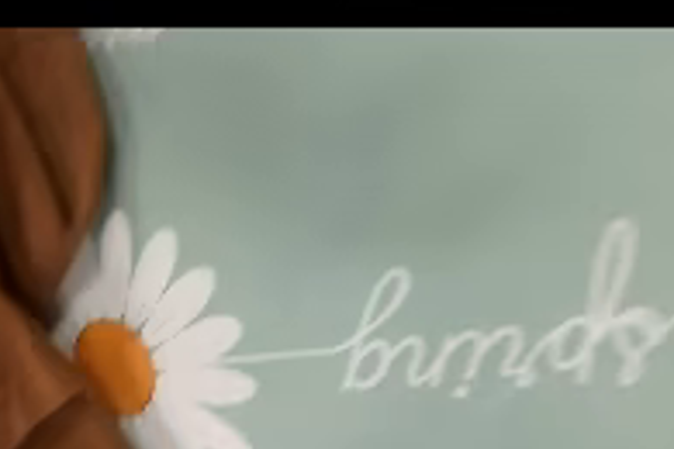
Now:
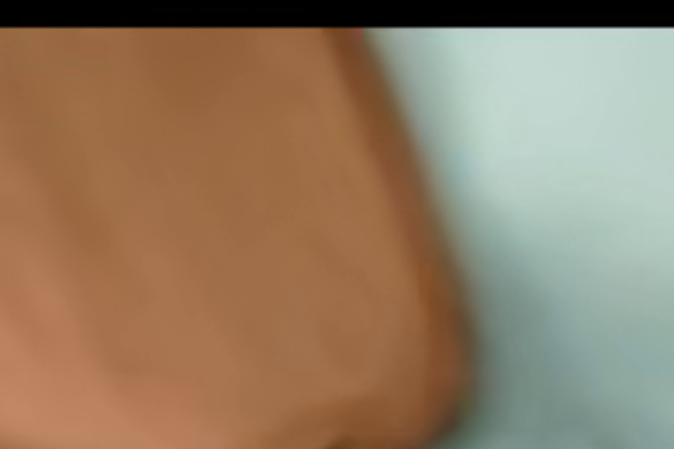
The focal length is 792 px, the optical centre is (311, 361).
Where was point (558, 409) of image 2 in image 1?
[602, 173]
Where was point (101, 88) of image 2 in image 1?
out of view
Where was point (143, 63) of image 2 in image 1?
out of view
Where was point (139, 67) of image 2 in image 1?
out of view
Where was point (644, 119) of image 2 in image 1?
out of view
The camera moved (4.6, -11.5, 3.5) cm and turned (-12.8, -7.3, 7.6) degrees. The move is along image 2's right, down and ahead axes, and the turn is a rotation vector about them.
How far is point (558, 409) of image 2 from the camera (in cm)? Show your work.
Same point in image 1: (602, 173)
Lens distortion: small
Without the rotation = (602, 173) rotated by (12.8, 7.3, -7.6) degrees = (712, -98)
Disparity in y = -98 - 409 = -507 px
Pixels from centre = -98 - 361 = -459 px
Depth = (focal length * move down - pixels from centre * move ahead) / disparity = (792 * (-11.5) - (-459) * 3.5) / (-507) = (-9108 - (-1606.5)) / (-507) = -7501.5 / (-507) = 14.8 cm
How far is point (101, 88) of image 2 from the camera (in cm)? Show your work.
Same point in image 1: out of view, so can't triangulate
Depth by eye: about 15.3 cm
